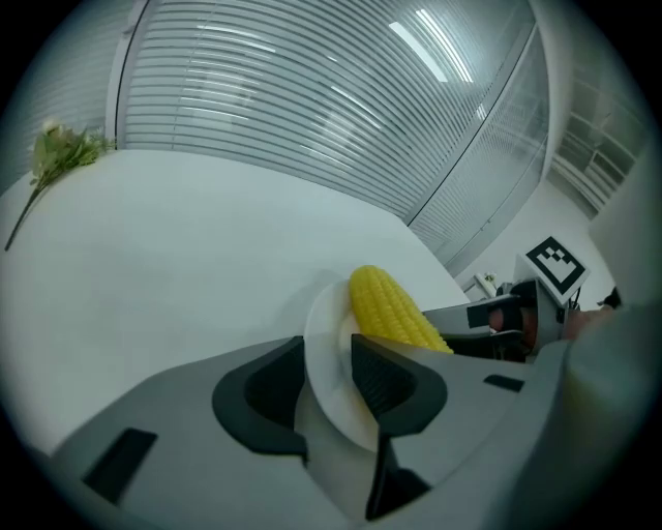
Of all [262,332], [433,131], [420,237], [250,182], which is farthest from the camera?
[420,237]

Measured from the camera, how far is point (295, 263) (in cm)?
17.1

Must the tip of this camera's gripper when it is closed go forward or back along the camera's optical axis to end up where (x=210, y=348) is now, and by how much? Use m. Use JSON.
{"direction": "back", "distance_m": 0.031}

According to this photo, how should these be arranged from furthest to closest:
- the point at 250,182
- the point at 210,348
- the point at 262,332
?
the point at 250,182, the point at 262,332, the point at 210,348

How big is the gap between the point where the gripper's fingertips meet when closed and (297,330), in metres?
0.036

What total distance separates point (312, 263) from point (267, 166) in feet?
1.119

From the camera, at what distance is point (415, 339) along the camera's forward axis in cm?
9.7

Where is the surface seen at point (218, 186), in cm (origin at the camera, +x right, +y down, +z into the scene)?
(-18.2, -12.4, 20.4)

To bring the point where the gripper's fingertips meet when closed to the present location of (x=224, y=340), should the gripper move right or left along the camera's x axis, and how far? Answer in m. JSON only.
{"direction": "left", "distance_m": 0.080}

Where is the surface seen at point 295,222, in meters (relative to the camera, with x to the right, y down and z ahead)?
(-0.056, -0.063, 0.230)

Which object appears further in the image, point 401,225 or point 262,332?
point 401,225

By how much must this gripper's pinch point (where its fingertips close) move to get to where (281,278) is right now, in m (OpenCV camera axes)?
(-0.057, -0.038, 0.037)

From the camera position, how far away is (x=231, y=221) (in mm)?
168

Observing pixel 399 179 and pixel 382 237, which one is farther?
pixel 399 179

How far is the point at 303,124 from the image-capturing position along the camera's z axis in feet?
1.009

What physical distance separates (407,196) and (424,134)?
26.0 centimetres

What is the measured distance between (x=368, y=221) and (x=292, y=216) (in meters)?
0.224

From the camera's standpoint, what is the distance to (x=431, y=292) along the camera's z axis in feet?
0.925

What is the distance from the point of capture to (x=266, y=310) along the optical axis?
0.386 feet

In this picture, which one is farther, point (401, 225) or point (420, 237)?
point (420, 237)

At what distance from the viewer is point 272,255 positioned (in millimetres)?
164

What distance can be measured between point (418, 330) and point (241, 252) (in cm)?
17.2

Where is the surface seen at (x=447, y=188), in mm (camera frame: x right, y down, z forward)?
(579, -375, 636)

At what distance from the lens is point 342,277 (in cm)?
19.0

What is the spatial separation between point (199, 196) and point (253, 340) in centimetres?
20.9

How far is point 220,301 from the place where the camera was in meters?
0.103

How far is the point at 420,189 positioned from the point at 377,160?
293 millimetres
